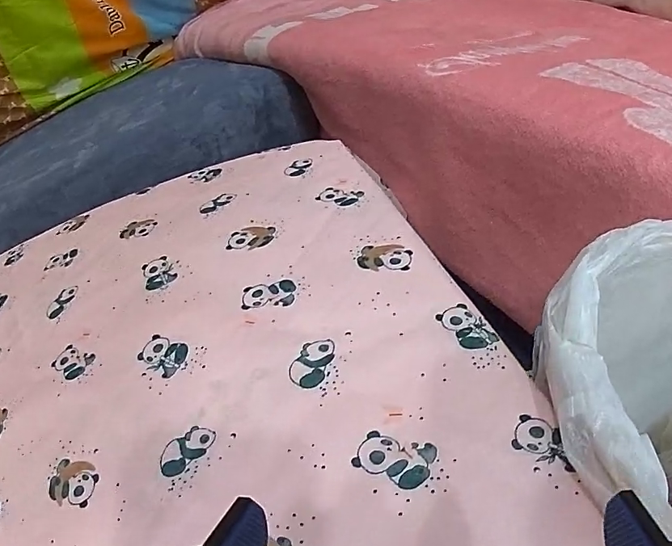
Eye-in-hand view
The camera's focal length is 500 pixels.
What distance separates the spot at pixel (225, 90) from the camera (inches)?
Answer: 28 inches
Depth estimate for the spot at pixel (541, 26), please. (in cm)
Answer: 64 centimeters
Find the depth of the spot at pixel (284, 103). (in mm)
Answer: 746 millimeters
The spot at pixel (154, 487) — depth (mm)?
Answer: 215 millimeters
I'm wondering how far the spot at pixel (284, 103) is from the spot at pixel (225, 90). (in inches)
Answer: 4 inches
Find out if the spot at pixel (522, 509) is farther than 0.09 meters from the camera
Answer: Yes
